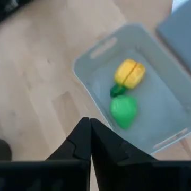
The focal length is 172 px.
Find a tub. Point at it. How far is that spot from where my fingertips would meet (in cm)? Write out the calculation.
Where the fingertips would meet: pixel (91, 127), depth: about 11.0 cm
Tub: pixel (143, 101), depth: about 32.2 cm
Ahead = object depth - fingertip depth = 32.2 - 11.0 = 21.2 cm
Right of the fingertips: about 11.7 cm
Down from the fingertips: about -1.2 cm
Distance = sqrt(ahead^2 + right^2 + down^2) = sqrt(21.2^2 + 11.7^2 + (-1.2)^2) = 24.2 cm
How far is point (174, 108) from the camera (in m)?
0.30
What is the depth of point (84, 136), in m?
0.08
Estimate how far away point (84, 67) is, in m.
0.33
